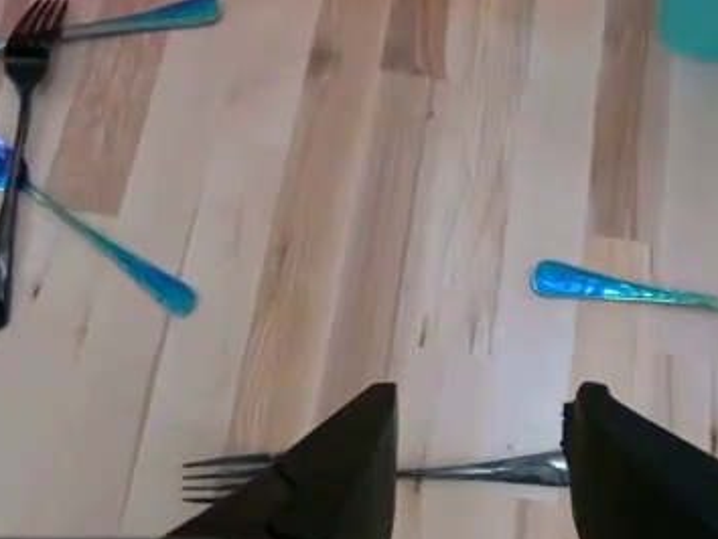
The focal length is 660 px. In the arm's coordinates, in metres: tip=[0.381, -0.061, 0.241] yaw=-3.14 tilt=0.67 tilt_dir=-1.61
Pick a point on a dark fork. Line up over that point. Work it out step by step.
Dark fork: at (431, 471)
Spot straight below the gripper: (424, 477)
Offset right in the image: about 0.003 m
Offset up in the image: about 0.004 m
Image right, in the arm's axes = (cos(yaw), sin(yaw)) = (cos(-3.14), sin(-3.14)) = (-1.000, -0.002)
Image up, in the arm's axes = (-sin(yaw), cos(yaw)) = (0.002, -1.000)
Move = offset right * image right + offset up * image up = 0.003 * (-1.000, -0.002) + 0.004 * (0.002, -1.000) = (-0.003, -0.004) m
Target = tip + move = (0.381, -0.061) + (-0.003, -0.004) = (0.378, -0.065) m
Distance to move = sqrt((-0.003)^2 + (-0.004)^2) = 0.005 m
Lined up before moving (within 0.02 m)? 0.005 < 0.02, so yes
